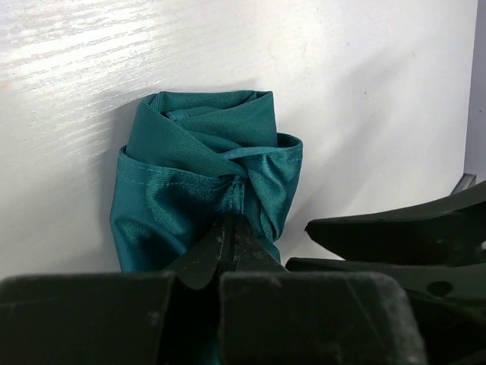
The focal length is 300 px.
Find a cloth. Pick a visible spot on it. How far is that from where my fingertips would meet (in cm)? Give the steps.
Where the fingertips would meet: pixel (233, 219), depth: about 14.9 cm
Cloth: pixel (203, 155), depth: about 11.9 cm
Forward = object depth - fingertip depth = 11.9 - 14.9 = -3.0 cm
Right of the fingertips: about -1.1 cm
Down from the fingertips: about -2.9 cm
Total distance = sqrt(forward^2 + right^2 + down^2) = sqrt((-3.0)^2 + (-1.1)^2 + (-2.9)^2) = 4.3 cm
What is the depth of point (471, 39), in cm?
38.2
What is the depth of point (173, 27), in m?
0.122
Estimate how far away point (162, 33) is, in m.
0.120
